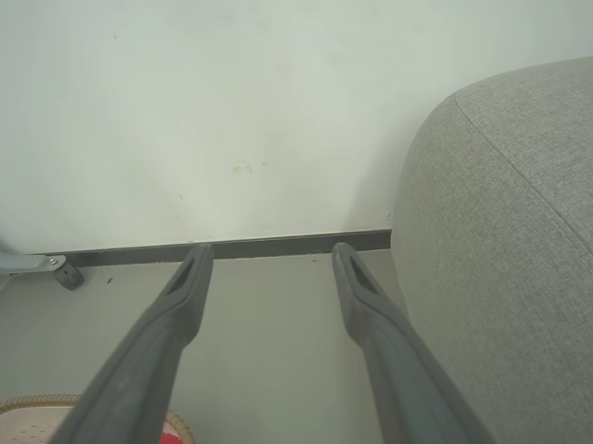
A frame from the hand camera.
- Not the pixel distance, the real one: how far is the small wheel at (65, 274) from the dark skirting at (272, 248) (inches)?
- 18.4 in
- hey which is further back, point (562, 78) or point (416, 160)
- point (416, 160)
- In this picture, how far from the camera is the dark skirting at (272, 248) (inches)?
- 24.0 in
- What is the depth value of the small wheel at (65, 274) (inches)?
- 24.9 in
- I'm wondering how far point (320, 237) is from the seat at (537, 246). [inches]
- 16.7 in
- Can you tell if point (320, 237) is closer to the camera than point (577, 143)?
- no
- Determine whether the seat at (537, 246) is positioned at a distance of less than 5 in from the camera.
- no
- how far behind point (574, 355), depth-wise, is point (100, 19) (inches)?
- 9.5 in
